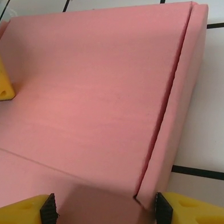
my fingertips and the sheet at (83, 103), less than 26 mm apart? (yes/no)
No.

